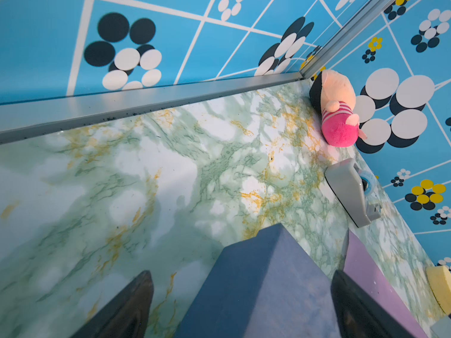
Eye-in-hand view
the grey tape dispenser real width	0.060 m
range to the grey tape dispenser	0.370 m
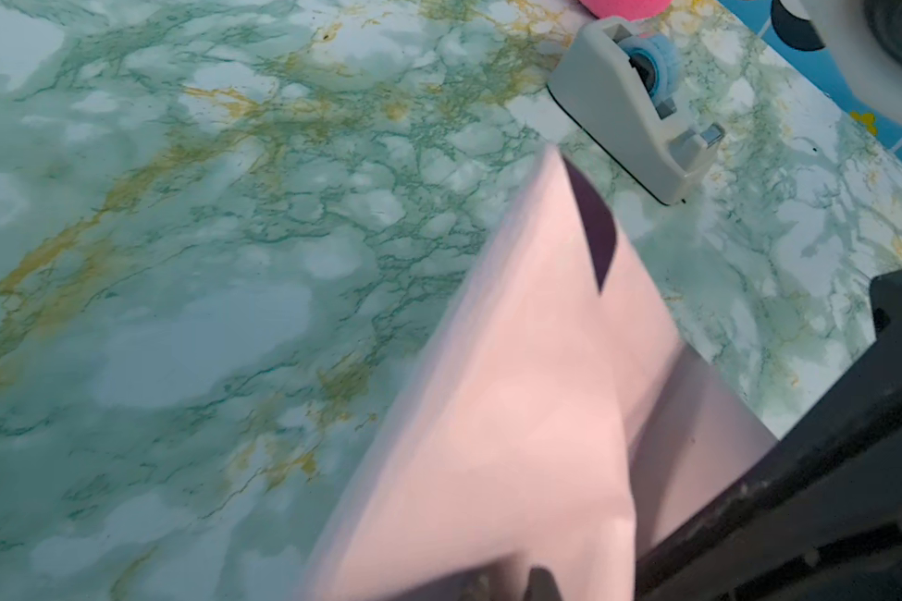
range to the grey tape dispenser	0.385 m
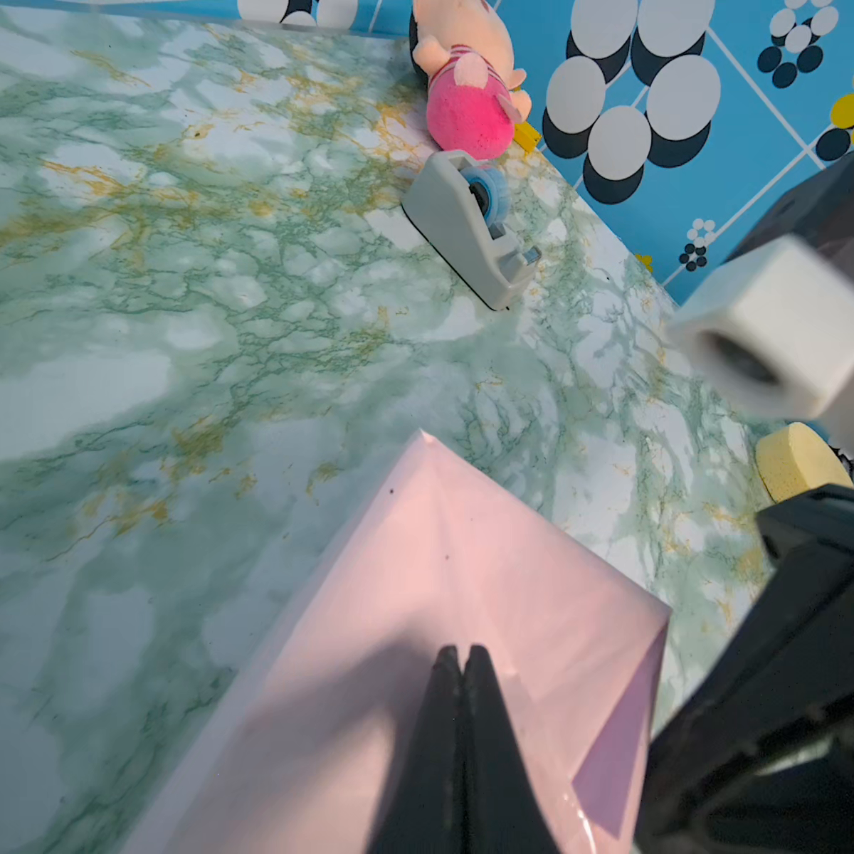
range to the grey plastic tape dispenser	0.359 m
